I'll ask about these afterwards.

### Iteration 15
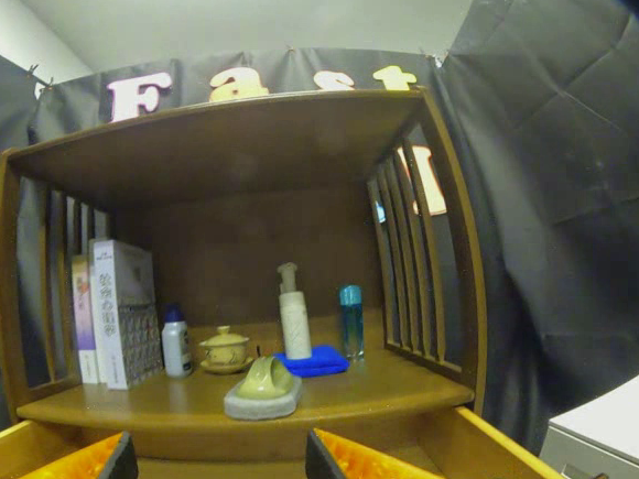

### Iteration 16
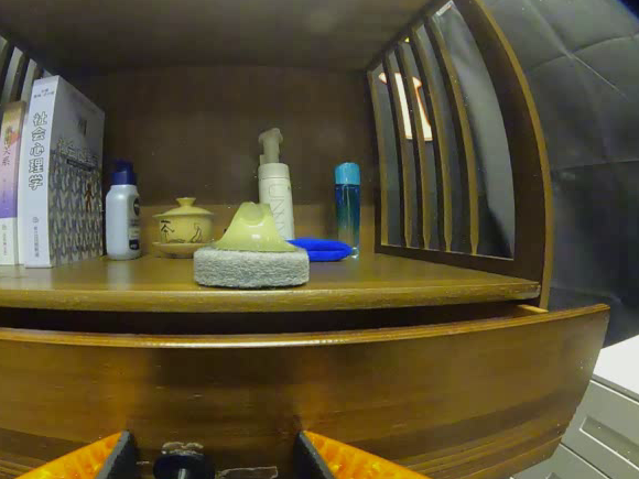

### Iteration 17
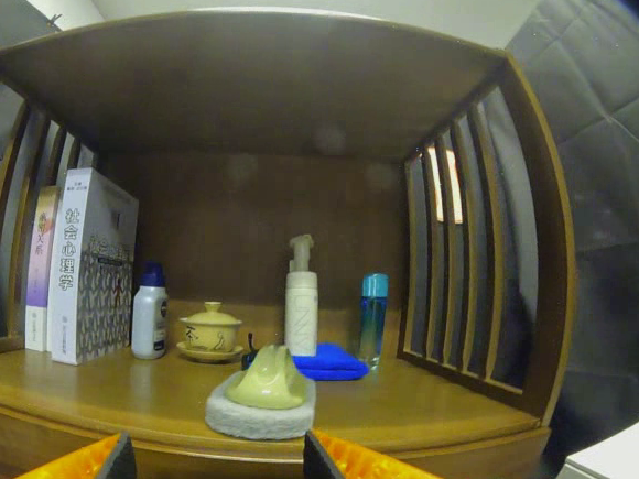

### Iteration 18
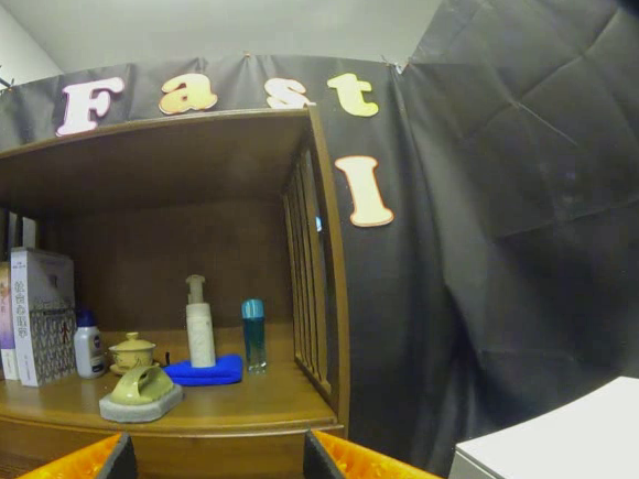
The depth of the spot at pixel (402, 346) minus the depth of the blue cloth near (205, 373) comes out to 26.4 inches.
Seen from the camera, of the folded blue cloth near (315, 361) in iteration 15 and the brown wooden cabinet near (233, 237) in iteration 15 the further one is the brown wooden cabinet.
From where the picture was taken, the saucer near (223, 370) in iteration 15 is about 19.9 inches away.
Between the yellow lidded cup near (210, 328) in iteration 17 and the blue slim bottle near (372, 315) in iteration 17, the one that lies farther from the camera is the blue slim bottle.
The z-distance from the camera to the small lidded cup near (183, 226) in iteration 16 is 15.5 inches.
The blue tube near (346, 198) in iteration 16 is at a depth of 18.9 inches.
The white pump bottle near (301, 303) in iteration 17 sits 18.0 inches from the camera.
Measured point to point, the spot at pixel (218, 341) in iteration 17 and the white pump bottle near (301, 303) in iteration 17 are 4.7 inches apart.
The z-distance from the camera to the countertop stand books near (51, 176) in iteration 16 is 11.2 inches.
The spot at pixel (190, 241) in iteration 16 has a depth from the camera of 15.8 inches.
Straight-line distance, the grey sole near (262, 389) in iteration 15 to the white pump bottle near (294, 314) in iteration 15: 10.0 inches.
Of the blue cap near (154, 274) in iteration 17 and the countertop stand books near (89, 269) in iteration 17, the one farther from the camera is the blue cap.
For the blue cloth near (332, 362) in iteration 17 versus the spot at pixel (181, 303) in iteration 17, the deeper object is the spot at pixel (181, 303) in iteration 17.
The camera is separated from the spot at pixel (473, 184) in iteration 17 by 15.9 inches.
